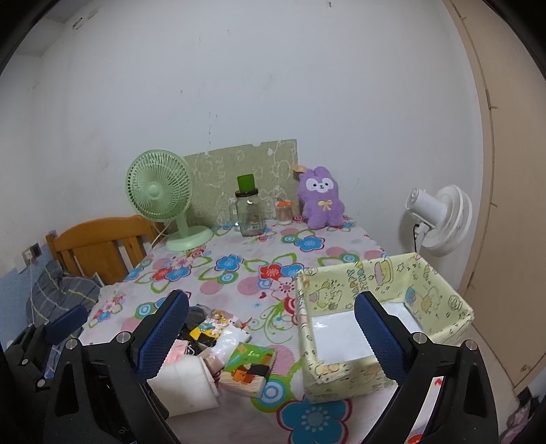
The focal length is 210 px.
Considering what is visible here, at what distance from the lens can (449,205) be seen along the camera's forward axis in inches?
21.86

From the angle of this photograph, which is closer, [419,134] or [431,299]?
[431,299]

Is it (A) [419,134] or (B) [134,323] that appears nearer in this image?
(B) [134,323]

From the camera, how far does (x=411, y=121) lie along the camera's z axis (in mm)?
624

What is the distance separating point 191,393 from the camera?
0.599 feet

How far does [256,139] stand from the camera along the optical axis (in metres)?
0.672

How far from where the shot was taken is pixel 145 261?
577 mm

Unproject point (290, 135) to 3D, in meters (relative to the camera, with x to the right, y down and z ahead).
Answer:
(0.066, -0.339, 0.668)

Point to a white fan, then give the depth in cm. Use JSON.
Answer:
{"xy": [440, 219], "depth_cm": 58.1}

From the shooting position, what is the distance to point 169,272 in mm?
507

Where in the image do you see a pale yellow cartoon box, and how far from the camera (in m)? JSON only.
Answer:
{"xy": [341, 336], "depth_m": 0.263}

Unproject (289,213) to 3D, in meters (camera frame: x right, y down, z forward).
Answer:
(0.060, -0.069, 0.697)

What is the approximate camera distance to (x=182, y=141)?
65.9 cm

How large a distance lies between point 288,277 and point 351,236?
246mm

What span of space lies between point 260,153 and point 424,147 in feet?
2.267

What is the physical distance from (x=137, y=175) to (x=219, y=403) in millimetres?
565

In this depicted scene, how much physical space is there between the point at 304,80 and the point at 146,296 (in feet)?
2.658

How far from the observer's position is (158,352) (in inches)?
2.76
